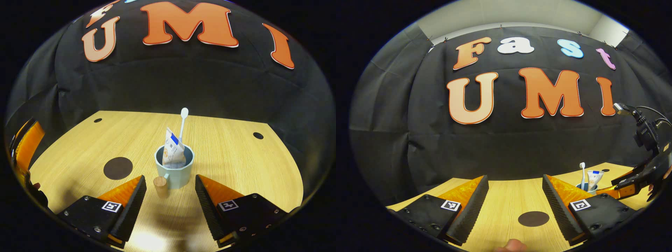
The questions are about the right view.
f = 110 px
1. How much distance separates the camera from the spot at pixel 543,105, in cm?
57.7
2. Checking: how far is the spot at pixel 474,89 from my camera right now, in cm?
60.4
3. please estimate depth for the spot at pixel 498,56
Use cm.
60.1
4. How far back from the lens is the spot at pixel 509,60, in cm?
59.2
5. Please compute the straight-line distance between the spot at pixel 543,105 and the spot at pixel 550,58. Use cm.
39.6
